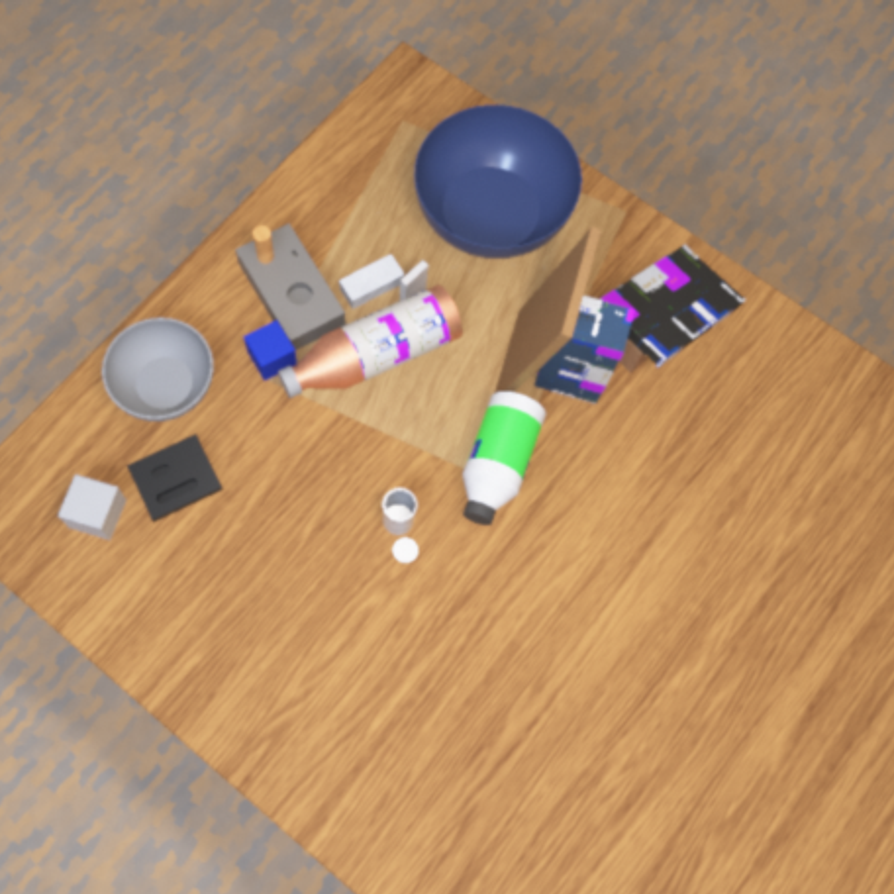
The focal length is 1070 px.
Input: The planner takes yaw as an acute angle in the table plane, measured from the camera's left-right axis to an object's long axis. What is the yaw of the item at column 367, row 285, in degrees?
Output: 31
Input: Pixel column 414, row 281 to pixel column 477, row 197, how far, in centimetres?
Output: 15.1
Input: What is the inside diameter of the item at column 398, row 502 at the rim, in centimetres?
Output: 2.9
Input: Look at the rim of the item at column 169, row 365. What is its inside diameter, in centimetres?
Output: 10.7
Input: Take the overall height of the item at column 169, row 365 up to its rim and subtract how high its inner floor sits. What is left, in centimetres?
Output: 3.8
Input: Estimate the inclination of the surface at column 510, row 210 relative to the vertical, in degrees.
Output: 90
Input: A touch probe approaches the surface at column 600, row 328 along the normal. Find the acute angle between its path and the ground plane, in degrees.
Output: 90
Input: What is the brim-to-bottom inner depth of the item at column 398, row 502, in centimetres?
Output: 4.9
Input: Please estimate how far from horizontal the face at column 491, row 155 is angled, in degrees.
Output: 42
